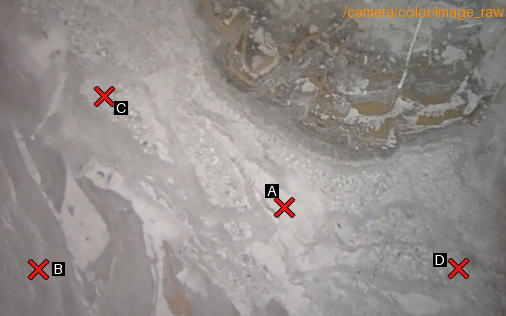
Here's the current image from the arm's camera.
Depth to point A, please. ~0.161 metres.
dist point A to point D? ~0.071 metres.
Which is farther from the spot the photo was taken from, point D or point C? Point C.
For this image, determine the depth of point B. ~0.207 metres.
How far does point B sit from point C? ~0.077 metres.
